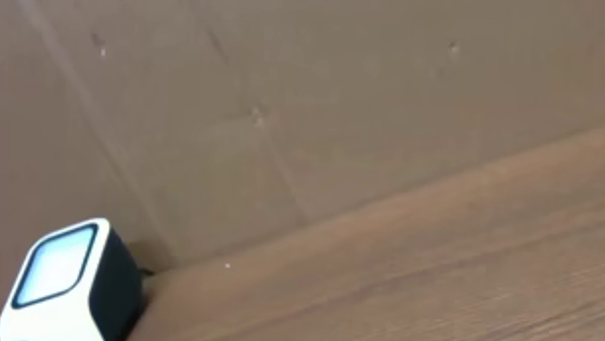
Need to know how much deeper pixel (173, 199) is than pixel (375, 62). Answer in inches. Round it. Tell me briefly.
3 in.
Distance from pixel (375, 62) to pixel (173, 199), in inches? Round it. Answer in a sentence.
I get 10 in.
Tell me the distance between the camera and pixel (385, 288). Answer in inches. Round it. Tell me briefly.
Somewhere near 19 in.
Kindly provide the distance between pixel (44, 147) and pixel (40, 92). Answer in inches. Round it. Tell me briefly.
About 2 in apart.
What depth does the camera see pixel (292, 177) at, in inches? Round it. Tell me briefly.
Estimated at 25 in.
Along the viewing direction, how far away is pixel (40, 92), in inches? Round it. Tell me briefly.
Looks like 26 in.
How far does pixel (44, 147) lie from the point of view of this shot, in inches? Round it. Answer in a sentence.
It's about 27 in away.
